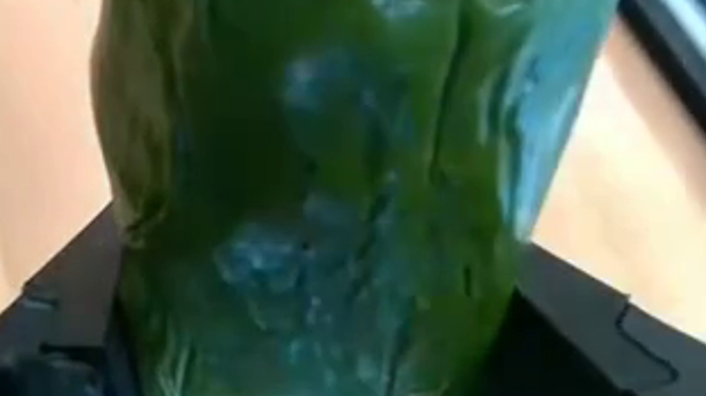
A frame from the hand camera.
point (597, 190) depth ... 41.3 cm
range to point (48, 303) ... 7.1 cm
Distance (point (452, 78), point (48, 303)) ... 4.4 cm
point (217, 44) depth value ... 5.9 cm
